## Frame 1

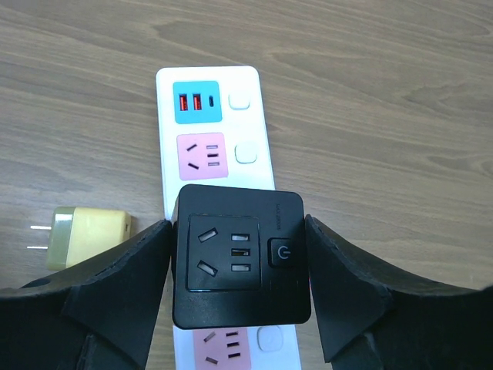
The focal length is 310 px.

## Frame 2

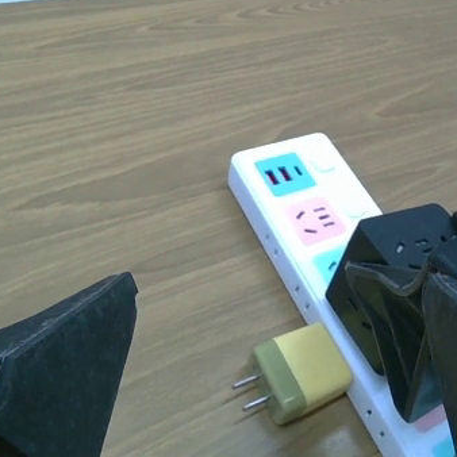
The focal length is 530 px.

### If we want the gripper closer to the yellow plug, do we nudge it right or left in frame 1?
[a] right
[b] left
b

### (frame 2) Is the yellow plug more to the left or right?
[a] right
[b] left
a

